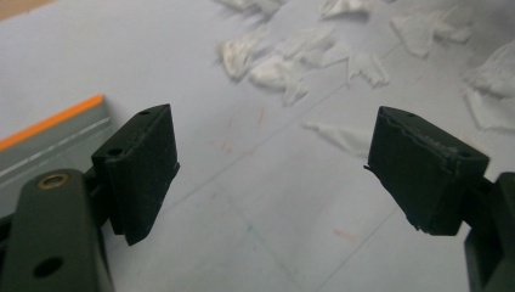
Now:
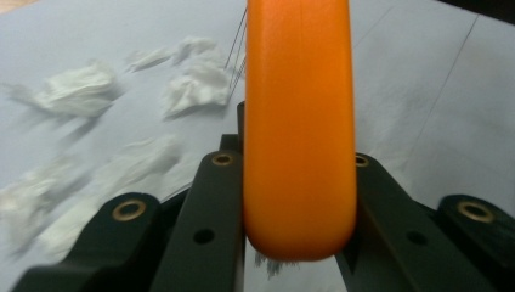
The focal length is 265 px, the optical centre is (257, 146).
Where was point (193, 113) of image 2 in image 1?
[342, 18]
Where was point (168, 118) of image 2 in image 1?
[323, 19]
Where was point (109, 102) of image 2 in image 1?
[279, 6]
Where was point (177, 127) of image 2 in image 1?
[331, 25]
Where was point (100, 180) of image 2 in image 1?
[280, 50]
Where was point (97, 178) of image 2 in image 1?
[278, 48]
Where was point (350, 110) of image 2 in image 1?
moved
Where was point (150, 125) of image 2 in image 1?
[310, 23]
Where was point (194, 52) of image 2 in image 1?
out of view
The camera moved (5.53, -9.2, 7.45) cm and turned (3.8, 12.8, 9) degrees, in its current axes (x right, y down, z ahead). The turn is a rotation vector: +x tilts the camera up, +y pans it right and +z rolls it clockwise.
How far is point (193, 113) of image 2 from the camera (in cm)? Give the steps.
In image 1: (342, 18)
Lens distortion: small
Corrected for the turn = (342, 18) rotated by (-3.8, -12.8, -9) degrees = (261, 37)
Shift in y = 37 - 113 = -76 px
Pixels from centre = 37 - 146 = -109 px
Depth = (focal length × move down - pixels from centre × move ahead) / shift = (265 × (-9.2) - (-109) × 7.45) / (-76) = (-2438 - (-812.05)) / (-76) = -1625.95 / (-76) = 21.4 cm
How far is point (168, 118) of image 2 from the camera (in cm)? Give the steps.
In image 1: (323, 19)
Lens distortion: small
Corrected for the turn = (323, 19) rotated by (-3.8, -12.8, -9) degrees = (244, 39)
Shift in y = 39 - 118 = -79 px
Pixels from centre = 39 - 146 = -107 px
Depth = (focal length × move down - pixels from centre × move ahead) / shift = (265 × (-9.2) - (-107) × 7.45) / (-79) = (-2438 - (-797.15)) / (-79) = -1640.85 / (-79) = 20.8 cm
